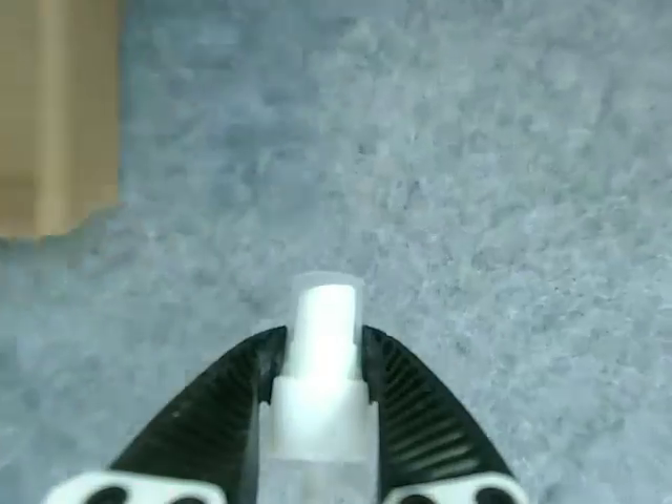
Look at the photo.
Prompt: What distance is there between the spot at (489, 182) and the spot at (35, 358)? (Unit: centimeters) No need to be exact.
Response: The distance is about 18 cm.

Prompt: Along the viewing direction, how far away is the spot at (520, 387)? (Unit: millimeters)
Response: The depth is 193 mm.

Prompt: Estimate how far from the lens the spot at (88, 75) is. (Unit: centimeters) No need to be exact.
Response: Its depth is about 13 cm.

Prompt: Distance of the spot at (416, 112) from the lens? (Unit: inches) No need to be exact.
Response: I'd say 6 in.

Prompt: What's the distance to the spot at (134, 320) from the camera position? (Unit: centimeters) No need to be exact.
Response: I'd say 18 cm.

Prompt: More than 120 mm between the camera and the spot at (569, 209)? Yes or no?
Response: Yes

